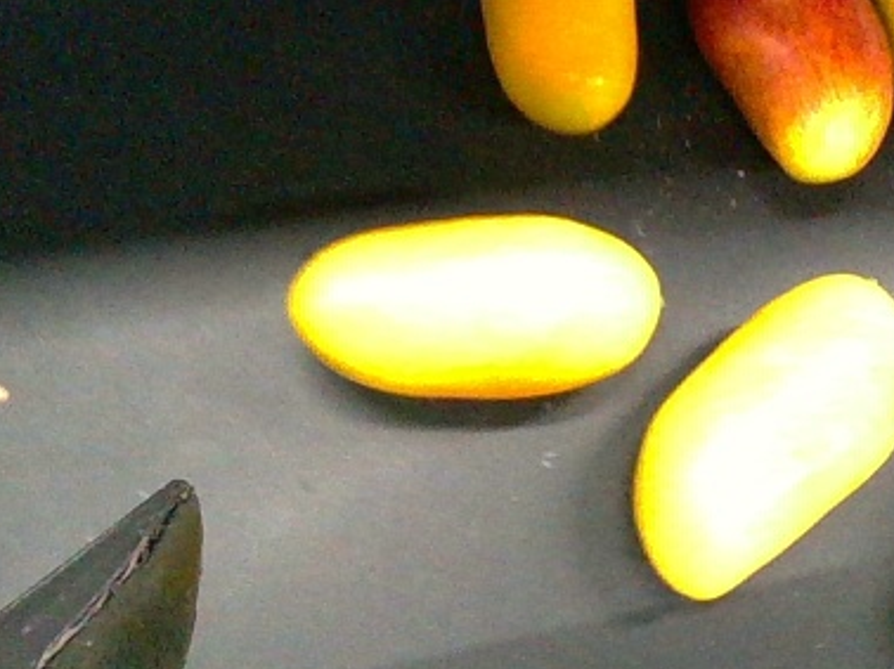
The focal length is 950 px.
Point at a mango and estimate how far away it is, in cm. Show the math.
Pixel: (788, 417)
Opposite edges: (707, 357), (836, 508)
Size in pixels = √((836 - 707)² + (508 - 357)²) = 199 px
Real size ≈ 6.2 cm
Depth = focal length × real size / size in pixels = 950 × 6.2 / 199 = 29.6 cm
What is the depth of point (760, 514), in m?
0.28
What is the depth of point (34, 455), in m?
0.30
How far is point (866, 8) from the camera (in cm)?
33.8
